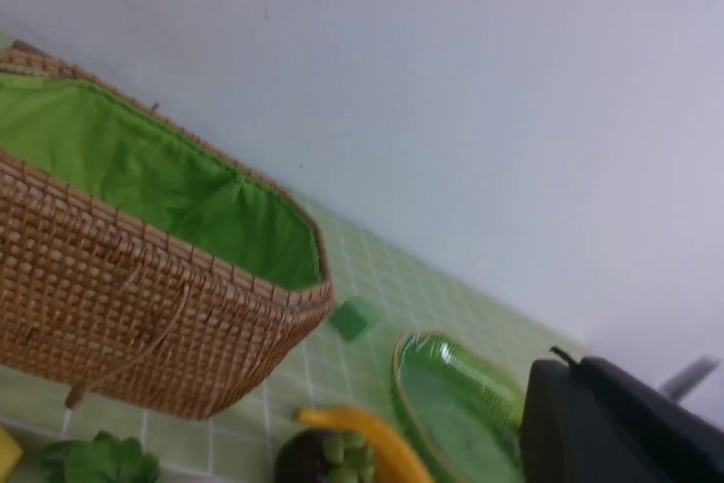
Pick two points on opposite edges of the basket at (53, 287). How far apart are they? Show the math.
Physical span ≈ 19.5 cm
Edges: (43, 376), (162, 117)
Span in the image = √((162 − 43)² + (376 − 117)²) = 285 px
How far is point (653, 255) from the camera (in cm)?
104.7
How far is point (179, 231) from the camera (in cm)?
47.8
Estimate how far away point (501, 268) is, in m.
1.009
